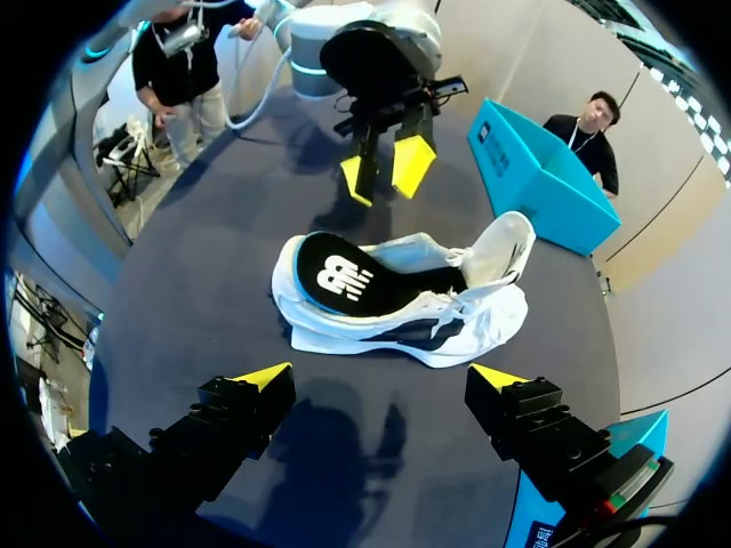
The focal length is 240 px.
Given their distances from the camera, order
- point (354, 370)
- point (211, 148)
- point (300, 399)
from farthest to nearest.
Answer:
point (211, 148), point (354, 370), point (300, 399)

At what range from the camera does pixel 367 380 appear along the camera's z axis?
9.40 inches

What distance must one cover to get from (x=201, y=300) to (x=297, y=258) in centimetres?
19.1

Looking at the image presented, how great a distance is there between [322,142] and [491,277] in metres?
0.435

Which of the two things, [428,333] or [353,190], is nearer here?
[353,190]

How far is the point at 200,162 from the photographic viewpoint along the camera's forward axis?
1.154 ft

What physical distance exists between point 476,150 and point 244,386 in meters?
0.645

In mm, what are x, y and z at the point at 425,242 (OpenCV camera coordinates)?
(36, -32, 196)

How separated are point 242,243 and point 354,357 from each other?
0.212 m

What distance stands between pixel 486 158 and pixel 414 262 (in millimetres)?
414

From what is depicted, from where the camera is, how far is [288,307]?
184mm

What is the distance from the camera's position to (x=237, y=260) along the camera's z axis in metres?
0.273

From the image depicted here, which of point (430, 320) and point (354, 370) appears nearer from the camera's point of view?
point (430, 320)

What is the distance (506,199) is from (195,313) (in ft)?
1.690

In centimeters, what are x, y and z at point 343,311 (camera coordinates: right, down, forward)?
(-2.9, 2.3, 17.9)

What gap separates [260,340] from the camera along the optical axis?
0.772ft

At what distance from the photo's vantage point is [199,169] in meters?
0.341

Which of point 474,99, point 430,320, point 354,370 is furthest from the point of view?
point 474,99

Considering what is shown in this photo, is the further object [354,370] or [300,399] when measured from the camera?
[354,370]

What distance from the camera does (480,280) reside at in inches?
7.70

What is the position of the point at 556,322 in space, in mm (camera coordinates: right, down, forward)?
(296, 71, 325)

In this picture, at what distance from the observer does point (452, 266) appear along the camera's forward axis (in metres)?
0.213

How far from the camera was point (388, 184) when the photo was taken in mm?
393
